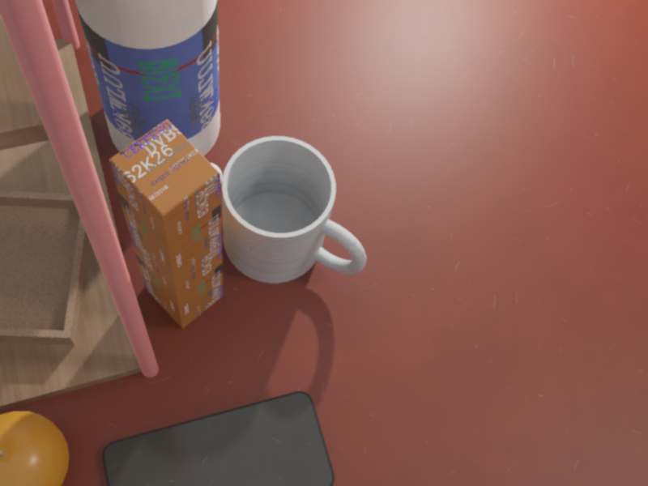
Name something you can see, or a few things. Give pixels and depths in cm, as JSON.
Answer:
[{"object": "box", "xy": [172, 219], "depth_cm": 41.9}]

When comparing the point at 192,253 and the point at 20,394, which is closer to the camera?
the point at 192,253

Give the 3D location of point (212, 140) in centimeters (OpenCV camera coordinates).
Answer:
(-8.8, -8.1, 63.5)

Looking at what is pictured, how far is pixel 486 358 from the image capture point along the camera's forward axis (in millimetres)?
597

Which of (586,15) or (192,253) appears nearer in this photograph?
(192,253)

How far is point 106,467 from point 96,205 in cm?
27.4

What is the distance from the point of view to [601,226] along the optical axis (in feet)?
2.139

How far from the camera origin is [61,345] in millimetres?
556

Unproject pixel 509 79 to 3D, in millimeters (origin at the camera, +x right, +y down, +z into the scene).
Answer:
(162, -142, 700)

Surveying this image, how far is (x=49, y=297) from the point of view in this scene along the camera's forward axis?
0.565 metres

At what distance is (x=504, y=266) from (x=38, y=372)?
35.2 centimetres

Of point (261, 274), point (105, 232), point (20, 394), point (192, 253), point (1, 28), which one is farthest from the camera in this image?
point (261, 274)

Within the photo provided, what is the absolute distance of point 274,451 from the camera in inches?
21.46

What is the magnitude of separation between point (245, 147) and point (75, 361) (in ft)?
0.616

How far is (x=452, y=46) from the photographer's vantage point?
70.8 centimetres

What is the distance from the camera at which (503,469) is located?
1.855 ft

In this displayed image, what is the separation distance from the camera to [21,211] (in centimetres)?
58.9

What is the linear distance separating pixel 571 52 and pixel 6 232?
500mm
